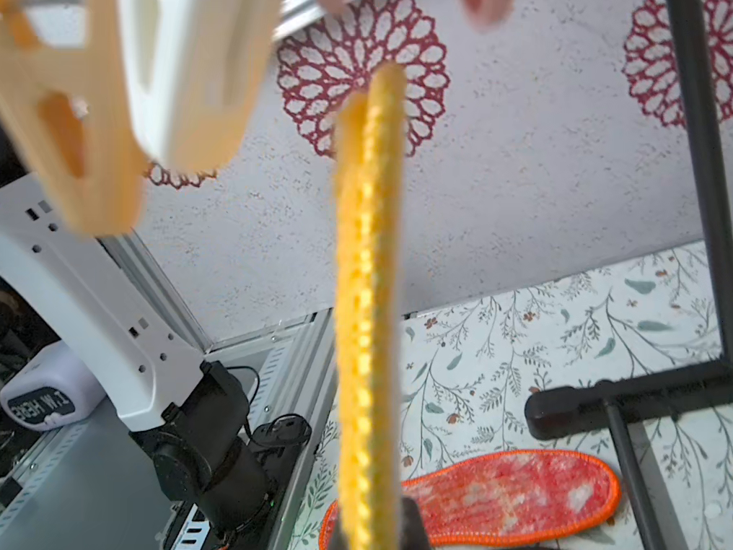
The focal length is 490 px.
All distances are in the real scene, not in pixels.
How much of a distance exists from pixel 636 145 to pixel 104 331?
570mm

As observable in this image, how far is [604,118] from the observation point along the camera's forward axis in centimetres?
54.1

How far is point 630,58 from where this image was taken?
50.6cm

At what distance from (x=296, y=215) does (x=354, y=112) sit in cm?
63.0

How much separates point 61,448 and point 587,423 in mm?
787

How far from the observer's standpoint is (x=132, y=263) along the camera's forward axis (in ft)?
2.507

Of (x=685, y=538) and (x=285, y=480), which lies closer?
(x=685, y=538)

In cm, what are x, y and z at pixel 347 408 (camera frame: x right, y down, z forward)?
(-0.3, 1.7, 6.8)

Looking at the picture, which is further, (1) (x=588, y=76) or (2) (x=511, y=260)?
(2) (x=511, y=260)

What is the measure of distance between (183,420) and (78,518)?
0.346m

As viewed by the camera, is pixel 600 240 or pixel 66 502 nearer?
pixel 600 240

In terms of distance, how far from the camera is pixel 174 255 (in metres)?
0.763

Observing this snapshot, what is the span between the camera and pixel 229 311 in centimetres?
80.1

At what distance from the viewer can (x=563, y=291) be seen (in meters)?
0.540

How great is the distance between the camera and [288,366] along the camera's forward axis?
67.3 cm

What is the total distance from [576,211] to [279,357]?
44.3 cm

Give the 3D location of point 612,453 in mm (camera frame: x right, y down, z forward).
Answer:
(187, 125, 368)

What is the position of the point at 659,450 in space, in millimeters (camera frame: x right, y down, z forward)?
(216, 119, 356)

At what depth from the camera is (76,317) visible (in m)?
0.358

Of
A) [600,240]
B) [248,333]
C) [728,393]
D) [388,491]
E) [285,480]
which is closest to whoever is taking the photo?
[388,491]

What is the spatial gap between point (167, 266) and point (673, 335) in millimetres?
689

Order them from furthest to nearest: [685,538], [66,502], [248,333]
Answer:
[248,333]
[66,502]
[685,538]

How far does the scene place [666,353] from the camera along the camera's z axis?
1.368 feet
